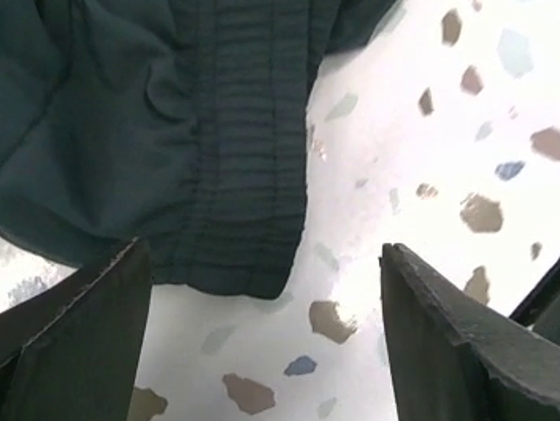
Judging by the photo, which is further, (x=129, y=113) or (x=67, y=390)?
(x=129, y=113)

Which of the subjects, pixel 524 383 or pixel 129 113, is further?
pixel 129 113

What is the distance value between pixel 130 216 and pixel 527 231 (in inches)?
6.08

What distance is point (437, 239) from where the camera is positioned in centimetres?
23.9

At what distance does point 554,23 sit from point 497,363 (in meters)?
0.206

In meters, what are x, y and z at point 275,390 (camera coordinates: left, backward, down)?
(0.002, -0.236, 0.066)

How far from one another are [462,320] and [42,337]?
62 mm

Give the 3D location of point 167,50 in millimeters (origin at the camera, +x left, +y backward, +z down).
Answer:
(34, -183, -48)

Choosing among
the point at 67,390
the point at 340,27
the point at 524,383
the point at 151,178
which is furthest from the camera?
the point at 340,27

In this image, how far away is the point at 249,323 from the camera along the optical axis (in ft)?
0.772

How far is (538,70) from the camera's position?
0.791 feet

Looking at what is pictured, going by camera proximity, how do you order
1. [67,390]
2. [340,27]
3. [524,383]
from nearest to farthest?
1. [524,383]
2. [67,390]
3. [340,27]

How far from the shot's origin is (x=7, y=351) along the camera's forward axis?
84mm

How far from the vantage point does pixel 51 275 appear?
0.232m

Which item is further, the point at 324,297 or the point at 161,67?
the point at 324,297

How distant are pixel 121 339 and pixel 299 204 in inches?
3.16

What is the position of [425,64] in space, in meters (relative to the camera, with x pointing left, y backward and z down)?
(-0.058, -0.239, -0.058)

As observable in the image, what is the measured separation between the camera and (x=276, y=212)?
188mm

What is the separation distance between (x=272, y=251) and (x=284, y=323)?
0.174ft

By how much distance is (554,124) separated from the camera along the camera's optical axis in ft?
0.791

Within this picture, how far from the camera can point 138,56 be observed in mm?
185

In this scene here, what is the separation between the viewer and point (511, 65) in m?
0.241
